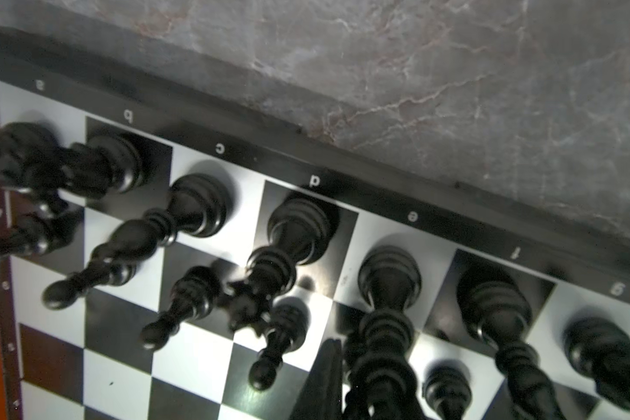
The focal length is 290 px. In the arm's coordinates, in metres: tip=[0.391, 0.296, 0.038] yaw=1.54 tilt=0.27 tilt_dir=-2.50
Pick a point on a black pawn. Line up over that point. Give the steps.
Black pawn: at (285, 333)
Where the gripper would land: (356, 334)
Offset right in the picture ≈ -0.023 m
Offset up in the picture ≈ 0.003 m
Picture right, in the arm's axes = (cos(yaw), sin(yaw)) = (cos(1.54), sin(1.54)) = (0.031, 1.000)
Picture up, in the arm's axes = (-sin(yaw), cos(yaw)) = (-1.000, 0.031)
Move = offset right × picture right + offset up × picture up = -0.023 × (0.031, 1.000) + 0.003 × (-1.000, 0.031) = (-0.004, -0.023) m
Goal = tip + move = (0.391, 0.296) + (-0.004, -0.023) = (0.387, 0.273) m
Distance to move = √((-0.004)² + (-0.023)²) = 0.023 m
Lined up before moving (within 0.02 m)? 0.023 ≥ 0.02, so no
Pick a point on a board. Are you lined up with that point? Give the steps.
Board: at (91, 389)
Where the gripper would land: (356, 334)
Offset right in the picture ≈ -0.120 m
Offset up in the picture ≈ -0.044 m
Picture right, in the arm's axes = (cos(yaw), sin(yaw)) = (cos(1.54), sin(1.54)) = (0.031, 1.000)
Picture up, in the arm's axes = (-sin(yaw), cos(yaw)) = (-1.000, 0.031)
Move = offset right × picture right + offset up × picture up = -0.120 × (0.031, 1.000) + (-0.044) × (-1.000, 0.031) = (0.040, -0.121) m
Goal = tip + move = (0.391, 0.296) + (0.040, -0.121) = (0.431, 0.175) m
Distance to move = √(0.040² + (-0.121)²) = 0.127 m
Lined up (within 0.02 m)? 0.127 ≥ 0.02, so no
